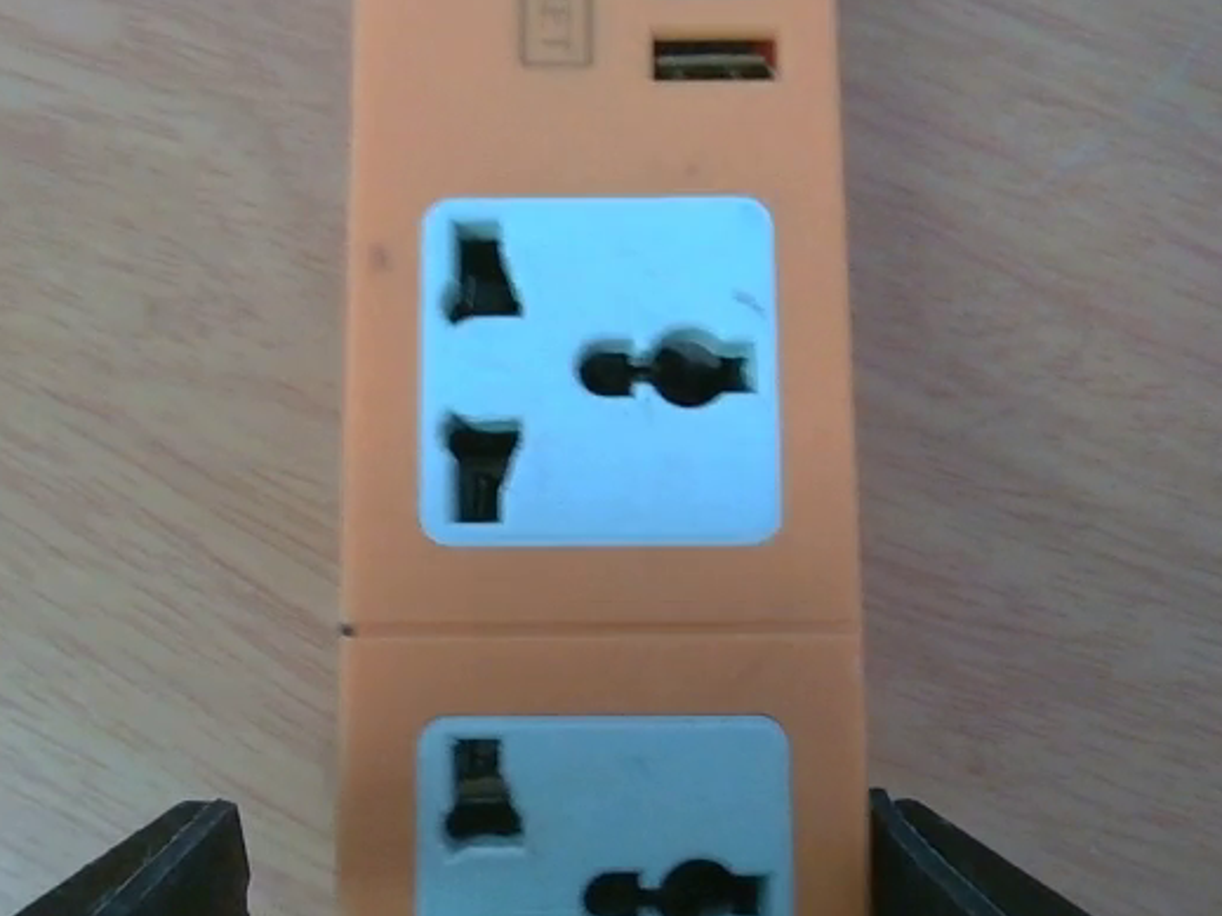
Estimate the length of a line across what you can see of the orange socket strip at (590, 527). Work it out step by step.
Real size ~ 4.7 cm
Edges: (344, 527), (855, 527)
Size in pixels = 855 - 344 = 511 px
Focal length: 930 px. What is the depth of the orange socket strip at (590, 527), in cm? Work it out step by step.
Distance = focal length * real size / size in pixels = 930 * 4.7 / 511 = 8.6 cm
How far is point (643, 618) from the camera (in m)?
0.084
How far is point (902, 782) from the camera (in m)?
0.115
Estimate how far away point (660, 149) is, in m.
0.090
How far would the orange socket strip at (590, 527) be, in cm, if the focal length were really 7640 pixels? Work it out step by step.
Distance = focal length * real size / size in pixels = 7640 * 4.7 / 511 = 70.3 cm
